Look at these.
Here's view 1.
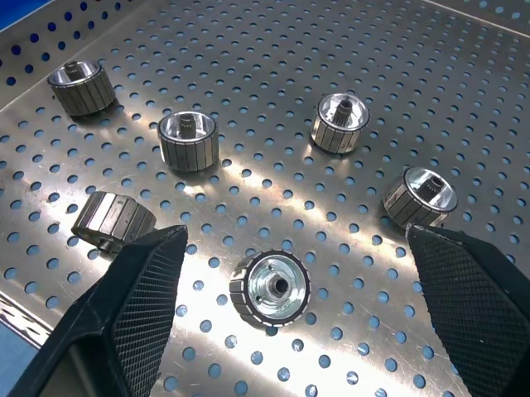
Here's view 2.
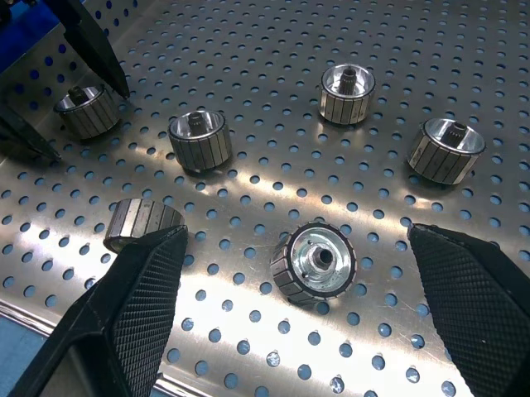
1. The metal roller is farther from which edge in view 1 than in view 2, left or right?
right
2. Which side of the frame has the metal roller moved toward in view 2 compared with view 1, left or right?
right
